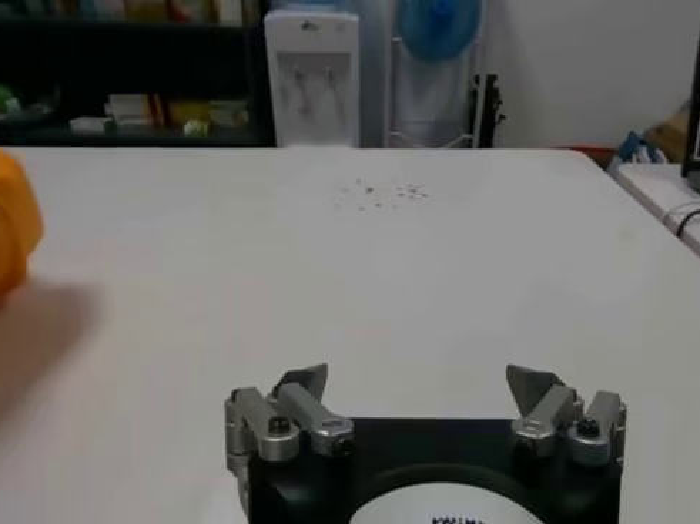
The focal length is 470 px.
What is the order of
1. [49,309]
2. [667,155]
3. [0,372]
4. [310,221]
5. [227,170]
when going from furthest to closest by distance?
[667,155] → [227,170] → [310,221] → [49,309] → [0,372]

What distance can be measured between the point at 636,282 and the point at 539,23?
1692 millimetres

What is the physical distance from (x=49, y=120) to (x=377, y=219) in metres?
1.884

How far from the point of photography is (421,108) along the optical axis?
193.8 centimetres

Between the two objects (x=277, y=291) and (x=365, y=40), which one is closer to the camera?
(x=277, y=291)

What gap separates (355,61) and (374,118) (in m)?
0.422

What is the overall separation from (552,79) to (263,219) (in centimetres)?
174.9

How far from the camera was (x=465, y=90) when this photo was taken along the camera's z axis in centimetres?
188.8

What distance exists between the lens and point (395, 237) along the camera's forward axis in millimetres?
498

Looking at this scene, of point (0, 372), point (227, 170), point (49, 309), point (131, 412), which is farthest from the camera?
point (227, 170)

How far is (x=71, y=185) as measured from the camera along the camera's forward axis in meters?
0.617

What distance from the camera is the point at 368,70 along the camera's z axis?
6.066 ft

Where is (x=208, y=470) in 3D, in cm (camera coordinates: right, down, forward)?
(-8.0, 12.0, 27.8)

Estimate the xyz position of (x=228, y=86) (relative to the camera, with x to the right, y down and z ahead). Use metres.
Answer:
(-0.475, -0.699, 1.934)

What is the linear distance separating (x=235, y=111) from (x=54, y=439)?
1735 mm

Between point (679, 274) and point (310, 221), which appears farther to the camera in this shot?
point (310, 221)

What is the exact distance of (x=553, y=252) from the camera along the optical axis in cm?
46.2

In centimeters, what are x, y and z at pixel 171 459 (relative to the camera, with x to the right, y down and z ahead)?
(-10.3, 11.6, 28.5)

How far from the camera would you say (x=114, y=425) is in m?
0.307

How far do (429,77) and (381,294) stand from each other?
167.2 centimetres

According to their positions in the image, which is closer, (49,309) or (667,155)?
(49,309)

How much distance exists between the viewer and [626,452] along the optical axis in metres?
0.272

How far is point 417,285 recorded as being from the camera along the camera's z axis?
42.4 centimetres
